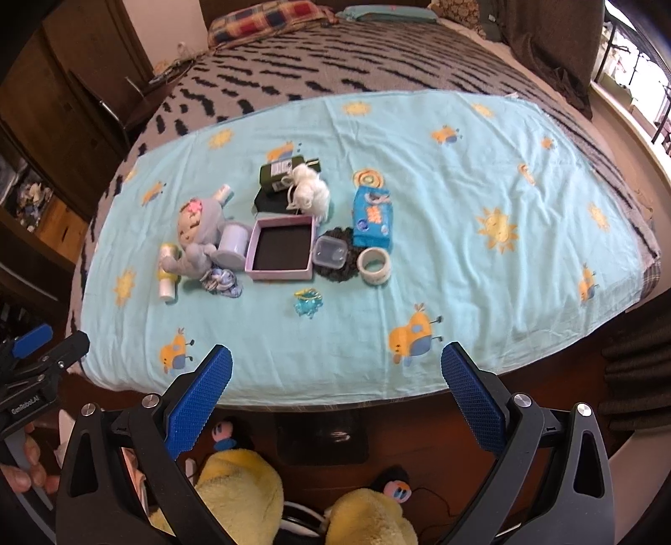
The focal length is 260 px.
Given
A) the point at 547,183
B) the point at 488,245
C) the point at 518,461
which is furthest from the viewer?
the point at 547,183

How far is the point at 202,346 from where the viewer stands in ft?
0.915

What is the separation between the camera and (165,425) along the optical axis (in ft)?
0.192

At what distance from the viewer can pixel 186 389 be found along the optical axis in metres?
0.075

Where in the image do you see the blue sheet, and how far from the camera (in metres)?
[461, 201], 0.310 metres

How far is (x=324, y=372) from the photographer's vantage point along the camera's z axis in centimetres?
25.9

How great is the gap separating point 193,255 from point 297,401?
205mm

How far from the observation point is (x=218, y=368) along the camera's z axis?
0.099 meters

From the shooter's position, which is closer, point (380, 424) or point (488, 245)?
point (488, 245)

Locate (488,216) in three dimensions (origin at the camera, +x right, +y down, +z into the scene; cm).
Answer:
(20.5, -7.9, 29.4)

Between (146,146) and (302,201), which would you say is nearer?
(302,201)

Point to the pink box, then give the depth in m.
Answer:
(282, 250), 0.312 m

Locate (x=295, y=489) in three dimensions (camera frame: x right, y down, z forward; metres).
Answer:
(-0.120, 0.651, 0.581)

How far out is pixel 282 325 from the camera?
0.910 feet

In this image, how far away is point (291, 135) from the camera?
421mm

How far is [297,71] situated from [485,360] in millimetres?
829

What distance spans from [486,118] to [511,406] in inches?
22.48

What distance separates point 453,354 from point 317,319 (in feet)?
0.617

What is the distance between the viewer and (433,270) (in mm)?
275
